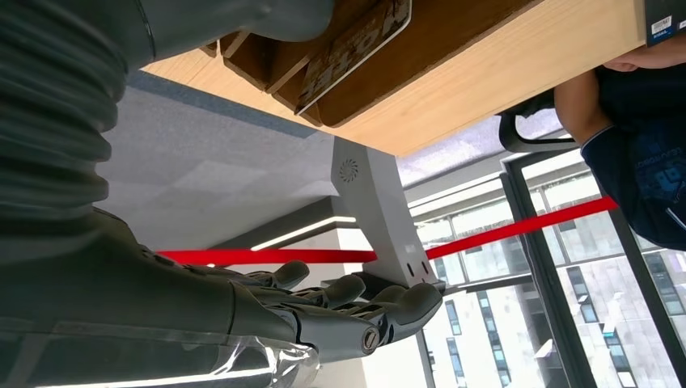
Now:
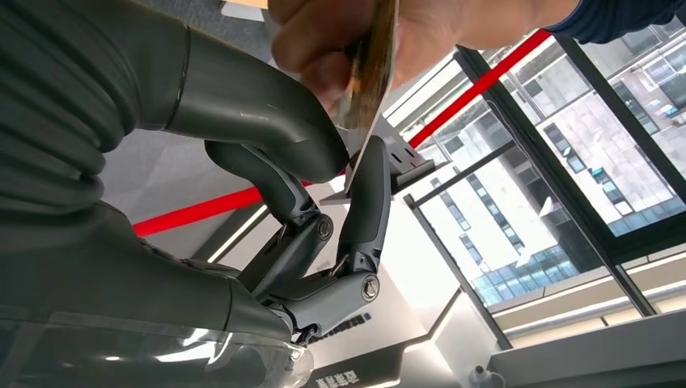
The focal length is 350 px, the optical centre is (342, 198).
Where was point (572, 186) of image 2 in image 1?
[573, 334]
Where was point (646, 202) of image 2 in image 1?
[652, 383]
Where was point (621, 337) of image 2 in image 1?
out of view
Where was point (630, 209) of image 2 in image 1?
[633, 384]
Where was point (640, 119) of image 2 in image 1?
[663, 295]
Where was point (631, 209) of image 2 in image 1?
[634, 384]
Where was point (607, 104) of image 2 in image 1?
[634, 272]
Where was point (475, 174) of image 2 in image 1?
[483, 284]
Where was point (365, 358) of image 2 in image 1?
out of view
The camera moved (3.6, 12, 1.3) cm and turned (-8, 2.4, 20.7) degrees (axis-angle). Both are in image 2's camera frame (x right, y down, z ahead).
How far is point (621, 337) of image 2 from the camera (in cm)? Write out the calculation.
Match in image 1: out of view, so can't triangulate
Depth by eye ≈ 327.4 cm
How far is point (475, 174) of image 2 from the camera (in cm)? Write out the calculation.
Match in image 1: (483, 284)
Lens distortion: small
Without the rotation = (483, 284) rotated by (8, -2.4, -20.7) degrees = (477, 183)
Disparity in y = 183 − 174 = 9 px, too small to triangulate
Depth by eye ≈ 445.3 cm
